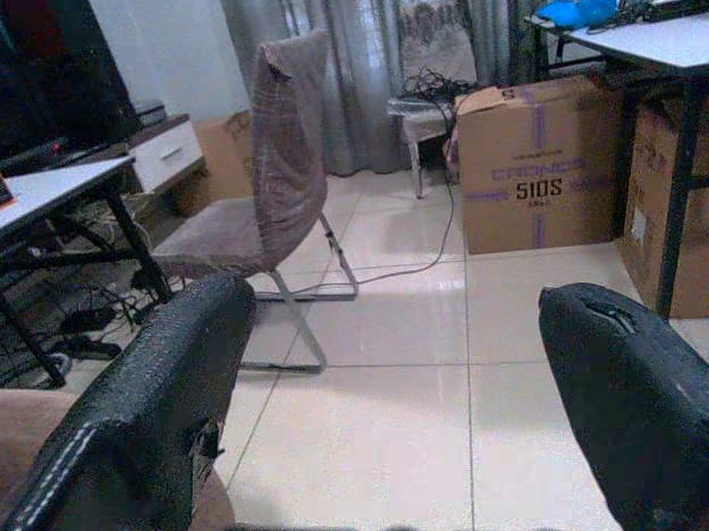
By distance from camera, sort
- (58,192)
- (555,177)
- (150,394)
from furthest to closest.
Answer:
1. (555,177)
2. (58,192)
3. (150,394)

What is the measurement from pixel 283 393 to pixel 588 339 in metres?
1.311

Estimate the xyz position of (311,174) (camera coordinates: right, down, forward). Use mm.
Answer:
(-113, -239, 1215)

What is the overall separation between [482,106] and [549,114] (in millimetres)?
204

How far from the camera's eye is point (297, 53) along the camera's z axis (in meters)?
1.024

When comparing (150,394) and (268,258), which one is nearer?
(150,394)

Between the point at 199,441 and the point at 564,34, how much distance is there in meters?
1.650

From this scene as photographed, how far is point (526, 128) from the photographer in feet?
4.717

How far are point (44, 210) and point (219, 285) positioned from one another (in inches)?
39.97

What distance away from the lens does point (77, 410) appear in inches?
2.39

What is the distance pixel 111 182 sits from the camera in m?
1.094

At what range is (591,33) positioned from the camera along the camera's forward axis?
127.7 centimetres

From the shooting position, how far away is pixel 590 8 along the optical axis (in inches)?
53.61

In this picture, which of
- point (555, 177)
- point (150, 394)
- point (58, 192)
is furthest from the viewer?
point (555, 177)

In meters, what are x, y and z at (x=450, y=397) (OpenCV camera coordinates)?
(0.243, 0.334, 1.171)

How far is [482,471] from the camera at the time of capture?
38.88 inches

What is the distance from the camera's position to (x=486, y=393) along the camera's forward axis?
3.798ft

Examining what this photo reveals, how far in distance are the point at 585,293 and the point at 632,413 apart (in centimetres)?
2.6

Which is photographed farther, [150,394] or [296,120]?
[296,120]

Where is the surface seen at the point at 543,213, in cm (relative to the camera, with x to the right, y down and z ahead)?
(65.1, -17.8, 158.6)

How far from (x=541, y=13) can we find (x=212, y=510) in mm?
1661

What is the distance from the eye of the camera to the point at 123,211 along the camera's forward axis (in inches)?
44.75

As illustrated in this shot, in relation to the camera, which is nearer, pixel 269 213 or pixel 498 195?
pixel 269 213
